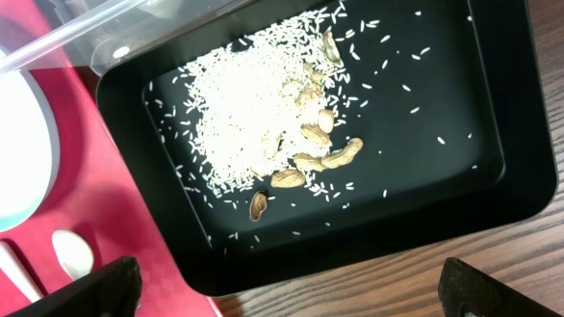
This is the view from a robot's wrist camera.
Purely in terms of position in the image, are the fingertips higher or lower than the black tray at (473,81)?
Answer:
In the image, the fingertips appear lower than the black tray at (473,81).
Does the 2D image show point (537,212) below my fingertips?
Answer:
No.
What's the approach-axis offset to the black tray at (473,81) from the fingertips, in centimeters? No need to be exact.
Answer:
Roughly 15 cm.
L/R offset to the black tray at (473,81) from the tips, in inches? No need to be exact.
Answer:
Around 5 in right.
